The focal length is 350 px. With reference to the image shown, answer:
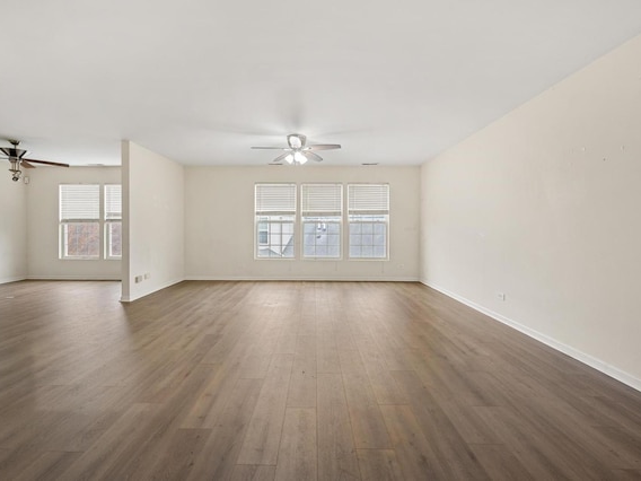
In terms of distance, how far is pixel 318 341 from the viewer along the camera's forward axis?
3.79 m

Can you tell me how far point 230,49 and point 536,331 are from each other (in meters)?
4.27

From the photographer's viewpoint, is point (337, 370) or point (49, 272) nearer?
point (337, 370)

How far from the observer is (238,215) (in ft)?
27.6

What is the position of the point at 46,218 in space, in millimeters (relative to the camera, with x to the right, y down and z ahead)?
(-6796, -545, 8520)

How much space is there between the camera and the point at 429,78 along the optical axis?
3539 mm

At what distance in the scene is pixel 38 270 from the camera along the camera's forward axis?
8.52 meters

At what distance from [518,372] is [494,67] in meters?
2.77

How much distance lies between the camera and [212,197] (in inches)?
330

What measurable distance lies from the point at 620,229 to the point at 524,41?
5.67ft

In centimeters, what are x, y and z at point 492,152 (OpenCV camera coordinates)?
(244, -124, 501)

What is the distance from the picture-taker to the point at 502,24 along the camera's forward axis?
8.63 feet

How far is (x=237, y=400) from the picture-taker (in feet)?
7.98

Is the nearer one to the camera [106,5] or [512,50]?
[106,5]

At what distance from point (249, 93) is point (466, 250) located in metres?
4.17

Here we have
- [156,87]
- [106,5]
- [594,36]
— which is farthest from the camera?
[156,87]

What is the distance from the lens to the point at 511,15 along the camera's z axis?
2.53 m

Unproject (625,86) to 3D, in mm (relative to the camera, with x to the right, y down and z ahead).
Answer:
(2480, -1253, 2889)

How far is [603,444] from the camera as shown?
1982mm

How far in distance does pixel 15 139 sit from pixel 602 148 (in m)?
8.17

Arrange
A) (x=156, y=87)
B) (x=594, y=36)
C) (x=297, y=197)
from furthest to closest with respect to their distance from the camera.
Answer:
1. (x=297, y=197)
2. (x=156, y=87)
3. (x=594, y=36)

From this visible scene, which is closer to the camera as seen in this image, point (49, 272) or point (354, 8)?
point (354, 8)

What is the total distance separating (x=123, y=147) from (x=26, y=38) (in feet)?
10.7
